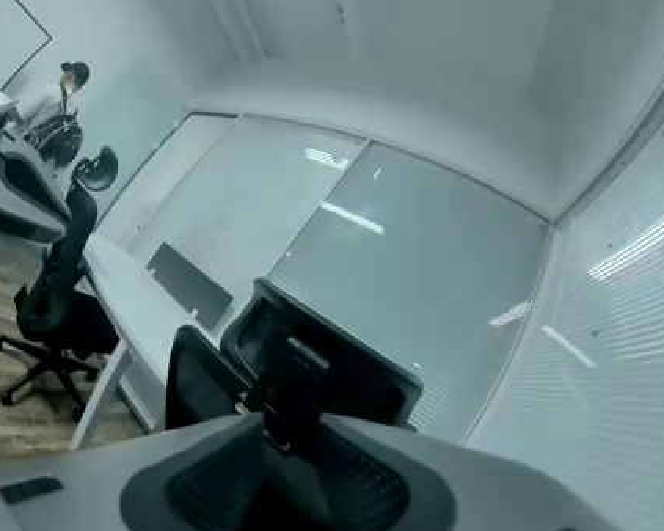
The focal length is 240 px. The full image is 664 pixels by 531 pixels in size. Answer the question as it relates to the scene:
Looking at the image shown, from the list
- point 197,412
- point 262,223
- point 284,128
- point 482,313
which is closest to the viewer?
point 197,412

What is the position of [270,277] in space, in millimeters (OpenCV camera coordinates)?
(-336, 62, 1280)

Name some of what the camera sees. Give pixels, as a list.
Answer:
- chair (310, 362)

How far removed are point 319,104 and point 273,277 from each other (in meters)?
1.617

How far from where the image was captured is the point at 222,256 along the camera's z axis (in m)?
1.382

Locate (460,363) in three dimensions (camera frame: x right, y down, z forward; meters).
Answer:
(0.607, 0.430, 0.997)

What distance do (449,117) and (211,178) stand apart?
1.929 metres

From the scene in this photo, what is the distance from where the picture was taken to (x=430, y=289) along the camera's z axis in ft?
3.818

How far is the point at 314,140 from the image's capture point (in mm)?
1727

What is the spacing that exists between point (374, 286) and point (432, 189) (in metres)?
0.733

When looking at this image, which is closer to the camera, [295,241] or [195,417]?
[195,417]

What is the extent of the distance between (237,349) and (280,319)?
9.1 centimetres

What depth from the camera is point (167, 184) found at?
186.4 centimetres

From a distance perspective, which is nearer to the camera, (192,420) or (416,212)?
(192,420)

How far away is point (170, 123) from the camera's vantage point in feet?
7.513

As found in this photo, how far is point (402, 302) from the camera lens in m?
1.150

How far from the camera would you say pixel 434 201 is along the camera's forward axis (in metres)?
1.385

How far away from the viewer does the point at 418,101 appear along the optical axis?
1.802 meters
